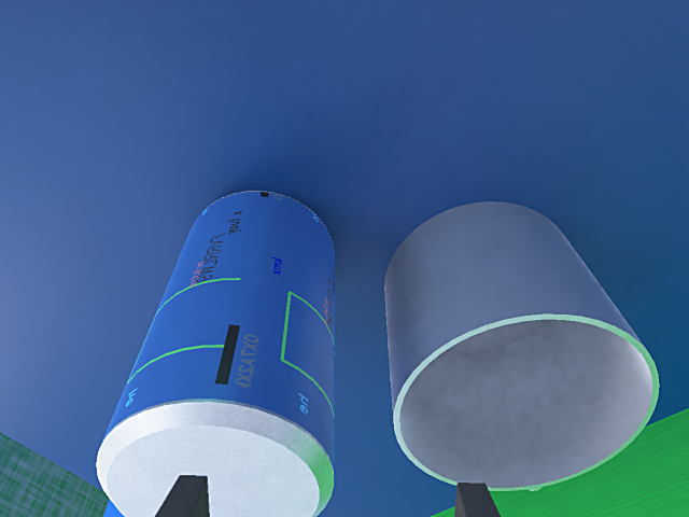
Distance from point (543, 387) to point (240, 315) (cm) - 15.9cm
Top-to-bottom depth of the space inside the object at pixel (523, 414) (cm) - 7.6cm
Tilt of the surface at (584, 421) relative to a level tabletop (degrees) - 88 degrees
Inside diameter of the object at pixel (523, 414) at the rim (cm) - 9.0cm
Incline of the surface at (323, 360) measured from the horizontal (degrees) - 90 degrees
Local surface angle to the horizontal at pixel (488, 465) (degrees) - 89 degrees
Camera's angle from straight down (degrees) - 34 degrees
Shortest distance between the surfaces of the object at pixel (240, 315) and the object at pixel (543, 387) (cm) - 2.3cm
